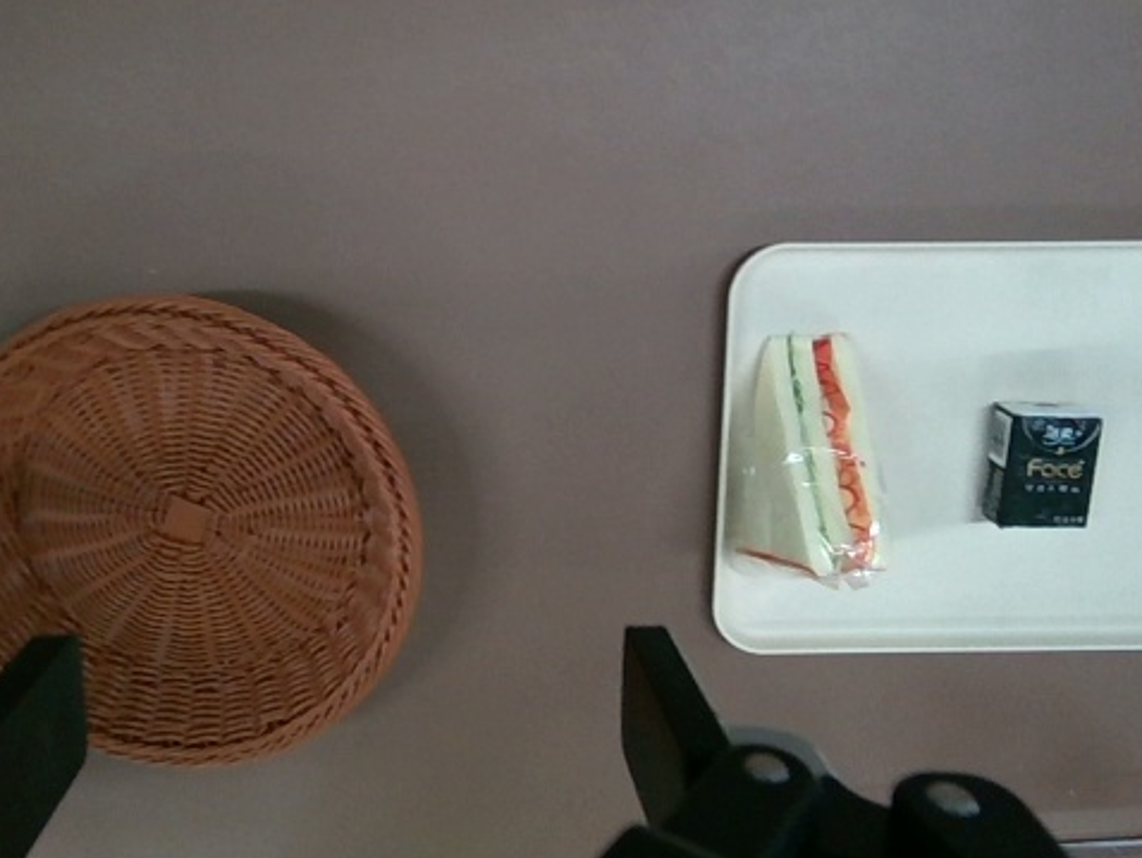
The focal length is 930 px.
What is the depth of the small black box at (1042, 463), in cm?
56.0
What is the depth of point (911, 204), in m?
0.54
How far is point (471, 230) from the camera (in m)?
0.55
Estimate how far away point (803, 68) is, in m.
0.53
